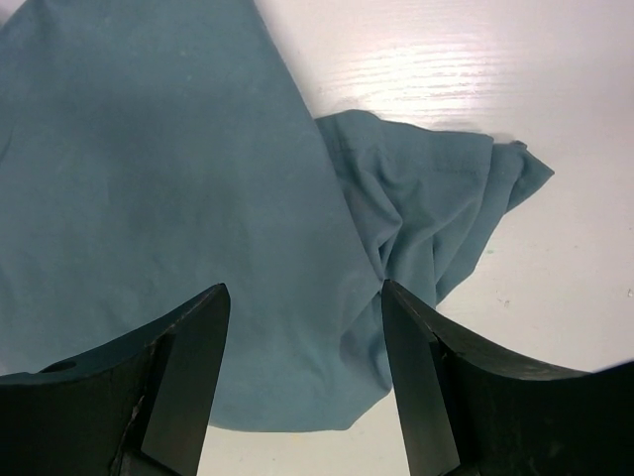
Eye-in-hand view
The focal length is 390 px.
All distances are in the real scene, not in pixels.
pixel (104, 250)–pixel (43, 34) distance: 12.0 cm.
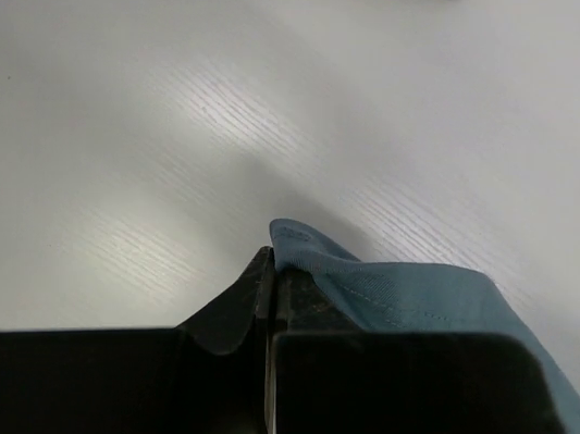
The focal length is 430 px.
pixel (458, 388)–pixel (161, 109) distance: 31.6 cm.
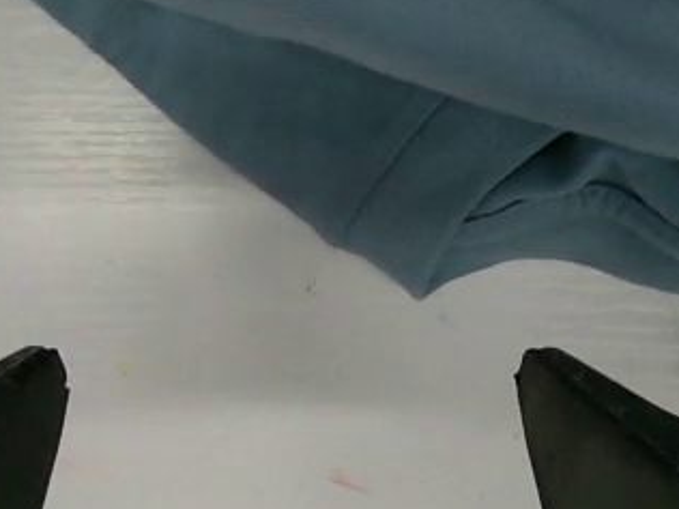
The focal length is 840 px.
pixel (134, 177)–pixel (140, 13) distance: 4.0 cm.
